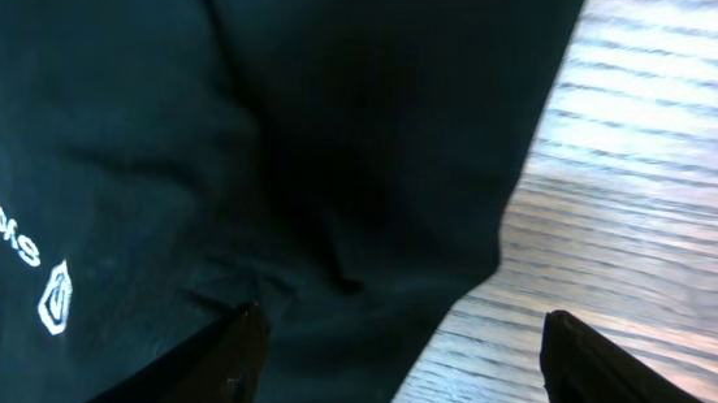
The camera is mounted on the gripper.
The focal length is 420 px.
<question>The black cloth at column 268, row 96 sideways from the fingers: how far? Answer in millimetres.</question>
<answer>Left: 46 millimeters.</answer>
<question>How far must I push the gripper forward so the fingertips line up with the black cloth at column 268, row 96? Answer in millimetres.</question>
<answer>About 69 millimeters.</answer>
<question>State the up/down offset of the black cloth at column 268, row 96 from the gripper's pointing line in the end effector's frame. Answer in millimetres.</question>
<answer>Up: 34 millimeters.</answer>
